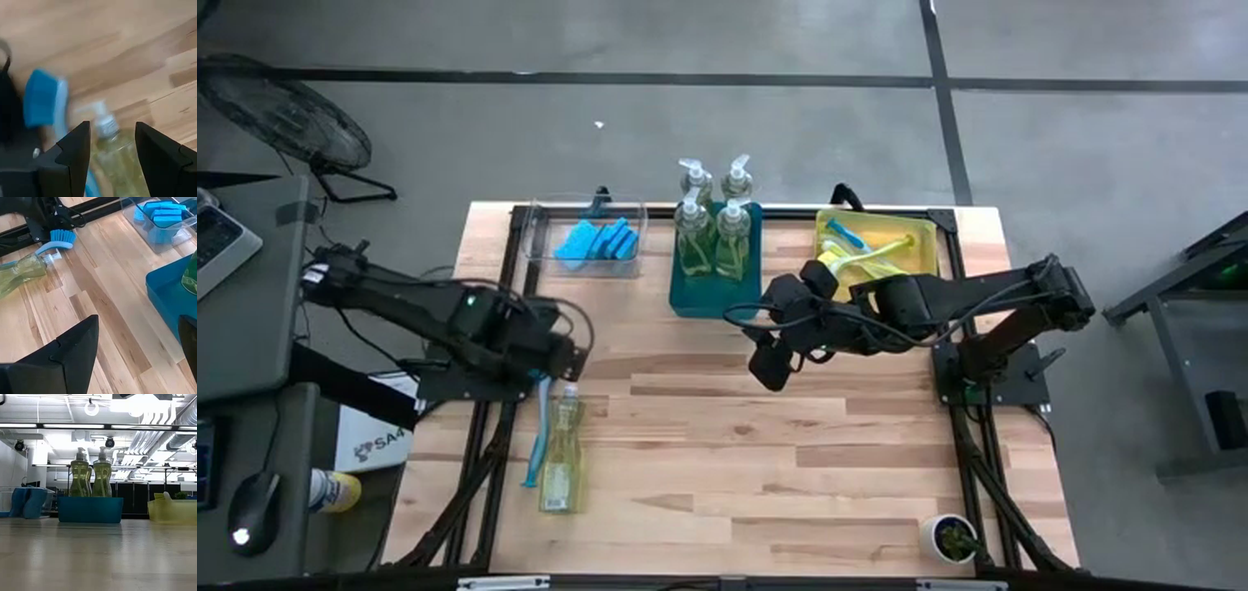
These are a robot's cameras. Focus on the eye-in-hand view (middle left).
How far is the teal bin at (167,295) from my fingertips?
Answer: 35.5 cm
